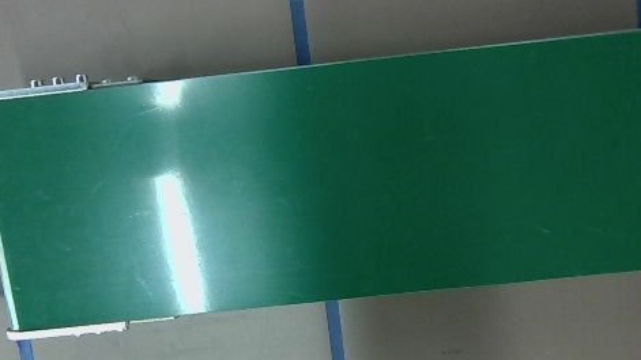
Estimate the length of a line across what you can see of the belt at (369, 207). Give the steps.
Real size ≈ 15.0 cm
Opposite edges: (354, 61), (379, 295)
Size in the image = √((379 - 354)² + (295 - 61)²) = 235 px
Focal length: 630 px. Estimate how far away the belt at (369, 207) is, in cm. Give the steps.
Depth = focal length · real size / size in the image = 630 · 15.0 / 235 = 40.2 cm
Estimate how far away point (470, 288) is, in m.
0.48
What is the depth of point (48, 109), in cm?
39.1
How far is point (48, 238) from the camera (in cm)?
40.8
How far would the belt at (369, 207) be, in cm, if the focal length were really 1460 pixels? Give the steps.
Depth = focal length · real size / size in the image = 1460 · 15.0 / 235 = 93.2 cm
